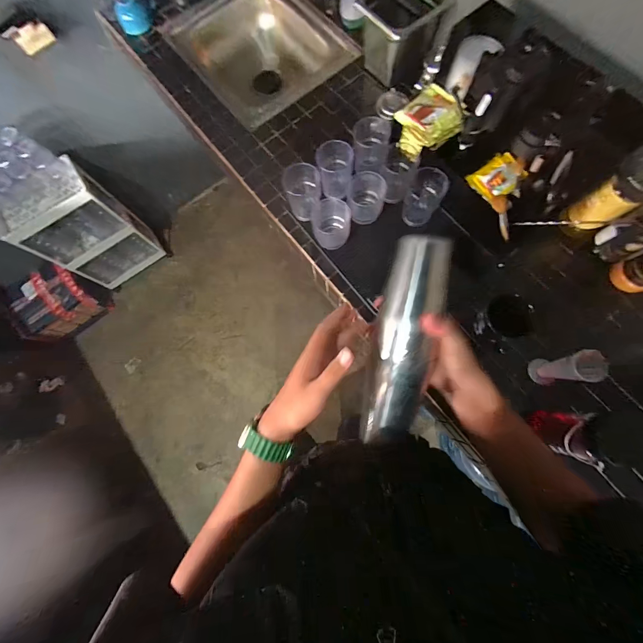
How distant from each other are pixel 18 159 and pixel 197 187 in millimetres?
870

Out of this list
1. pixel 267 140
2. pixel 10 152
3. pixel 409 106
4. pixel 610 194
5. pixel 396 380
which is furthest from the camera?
pixel 10 152

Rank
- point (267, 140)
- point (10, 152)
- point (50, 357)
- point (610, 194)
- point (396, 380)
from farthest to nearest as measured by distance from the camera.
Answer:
1. point (50, 357)
2. point (10, 152)
3. point (267, 140)
4. point (610, 194)
5. point (396, 380)

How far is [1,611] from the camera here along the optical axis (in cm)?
76.6

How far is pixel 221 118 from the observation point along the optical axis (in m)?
0.875

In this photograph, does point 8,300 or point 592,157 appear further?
point 8,300

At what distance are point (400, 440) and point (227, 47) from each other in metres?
1.287

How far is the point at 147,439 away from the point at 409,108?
1719 millimetres

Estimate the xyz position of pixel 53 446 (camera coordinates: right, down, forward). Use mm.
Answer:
(-1337, 625, 1531)

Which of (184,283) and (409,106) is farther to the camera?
(184,283)

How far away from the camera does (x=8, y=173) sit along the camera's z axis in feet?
3.649

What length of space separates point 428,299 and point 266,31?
3.916 feet

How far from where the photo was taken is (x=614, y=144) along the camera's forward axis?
0.548m

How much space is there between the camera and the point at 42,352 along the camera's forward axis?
1583mm

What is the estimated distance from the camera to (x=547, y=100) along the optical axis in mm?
595

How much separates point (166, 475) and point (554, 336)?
1609 millimetres

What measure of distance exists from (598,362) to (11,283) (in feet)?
7.682

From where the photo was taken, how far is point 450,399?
398 mm

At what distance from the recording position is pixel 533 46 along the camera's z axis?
57.3cm

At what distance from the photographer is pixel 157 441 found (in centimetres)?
152.6

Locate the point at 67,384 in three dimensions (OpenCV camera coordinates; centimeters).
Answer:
(-135.7, 33.6, 164.3)

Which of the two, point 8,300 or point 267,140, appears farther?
point 8,300

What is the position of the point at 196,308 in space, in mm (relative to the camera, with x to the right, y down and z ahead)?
(-680, -72, 1665)
